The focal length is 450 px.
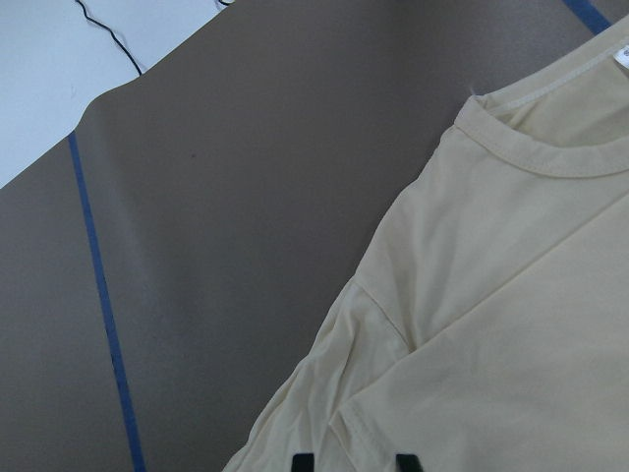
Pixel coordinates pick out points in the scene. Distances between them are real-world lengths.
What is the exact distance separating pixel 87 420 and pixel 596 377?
348mm

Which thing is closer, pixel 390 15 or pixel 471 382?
pixel 471 382

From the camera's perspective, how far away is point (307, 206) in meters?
0.319

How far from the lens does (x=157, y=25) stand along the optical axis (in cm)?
60.6

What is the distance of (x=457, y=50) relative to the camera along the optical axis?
30.0cm

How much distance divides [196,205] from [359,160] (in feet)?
0.452

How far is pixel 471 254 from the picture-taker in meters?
0.263

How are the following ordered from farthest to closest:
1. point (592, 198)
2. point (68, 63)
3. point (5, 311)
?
point (68, 63) > point (5, 311) > point (592, 198)

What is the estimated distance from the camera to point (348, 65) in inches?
13.13

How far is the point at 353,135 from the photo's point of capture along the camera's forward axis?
317 mm

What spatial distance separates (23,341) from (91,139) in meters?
0.196

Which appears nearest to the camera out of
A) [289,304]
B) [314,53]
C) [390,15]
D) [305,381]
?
[305,381]

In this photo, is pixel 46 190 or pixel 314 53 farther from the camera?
pixel 46 190

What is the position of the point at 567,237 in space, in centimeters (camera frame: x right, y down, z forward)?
(13.4, 0.2, 24.3)

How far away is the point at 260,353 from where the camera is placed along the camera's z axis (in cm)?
30.5

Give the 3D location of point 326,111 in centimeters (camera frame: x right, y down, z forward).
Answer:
(0.8, -9.0, 33.1)

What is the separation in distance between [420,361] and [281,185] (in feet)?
0.511

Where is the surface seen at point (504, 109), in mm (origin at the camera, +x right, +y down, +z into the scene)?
(114, -76, 275)

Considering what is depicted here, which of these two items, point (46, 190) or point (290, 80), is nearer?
point (290, 80)

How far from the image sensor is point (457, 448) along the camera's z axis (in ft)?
0.778

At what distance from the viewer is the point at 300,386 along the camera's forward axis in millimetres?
281

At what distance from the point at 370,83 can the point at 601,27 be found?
0.142 metres

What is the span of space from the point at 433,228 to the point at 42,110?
0.643 m
